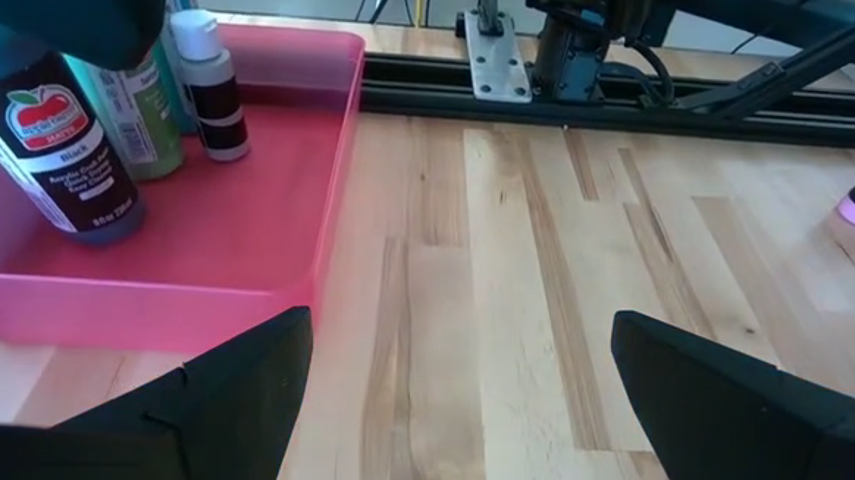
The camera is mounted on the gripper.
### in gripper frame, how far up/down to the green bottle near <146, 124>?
2.6 cm up.

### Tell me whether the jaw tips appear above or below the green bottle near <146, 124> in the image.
Below.

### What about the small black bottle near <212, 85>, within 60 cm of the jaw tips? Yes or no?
Yes.

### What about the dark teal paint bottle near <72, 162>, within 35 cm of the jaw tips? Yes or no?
Yes.

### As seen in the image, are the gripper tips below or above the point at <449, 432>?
Above.

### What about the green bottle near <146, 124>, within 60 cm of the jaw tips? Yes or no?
Yes.

